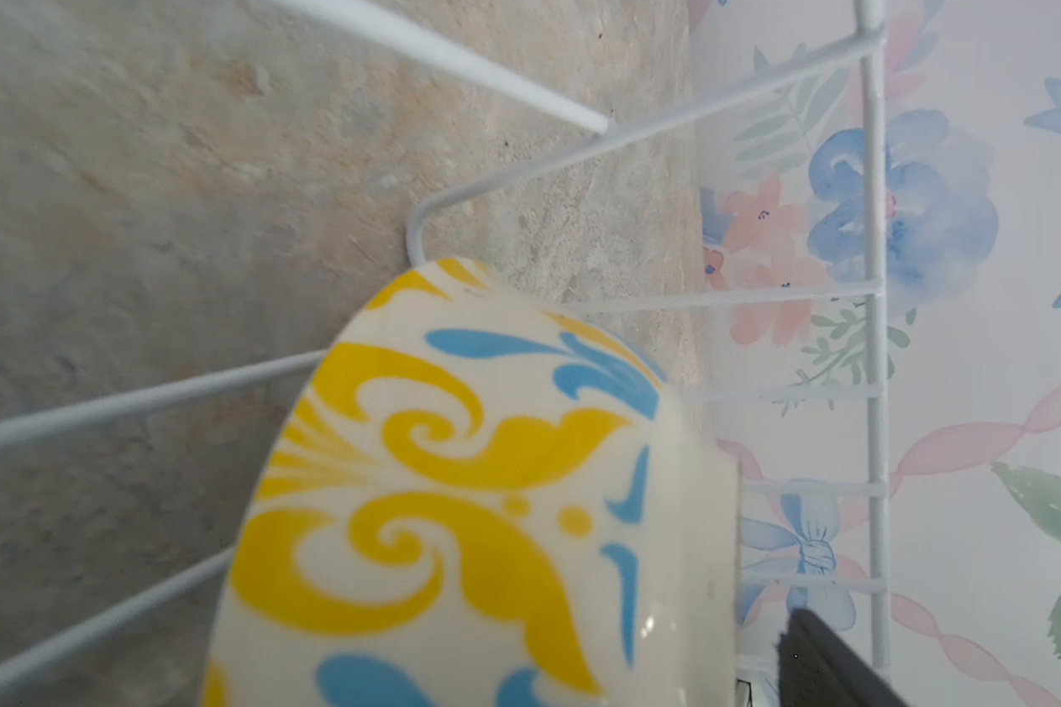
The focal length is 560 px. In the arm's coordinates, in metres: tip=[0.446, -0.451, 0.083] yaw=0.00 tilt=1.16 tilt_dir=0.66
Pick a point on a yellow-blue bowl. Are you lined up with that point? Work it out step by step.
Yellow-blue bowl: at (461, 499)
Going straight down, the gripper lands at: (295, 585)
Gap right in the picture ~ -0.033 m, ignoring height (the point only appears right of the landing spot because of the viewpoint)
Gap up in the picture ~ 0.027 m
Picture right, in the arm's axes = (cos(yaw), sin(yaw)) = (cos(0.00), sin(0.00)) = (1.000, 0.000)
Picture up, in the arm's axes = (-sin(yaw), cos(yaw)) = (0.000, 1.000)
Move = gap right * picture right + gap up * picture up = -0.033 * (1.000, 0.000) + 0.027 * (0.000, 1.000) = (-0.033, 0.027) m
Target = tip + move = (0.446, -0.451) + (-0.033, 0.027) = (0.413, -0.424) m
Length of the move = sqrt((-0.033)**2 + 0.027**2) = 0.043 m
Lined up (within 0.02 m)? 0.043 >= 0.02, so no
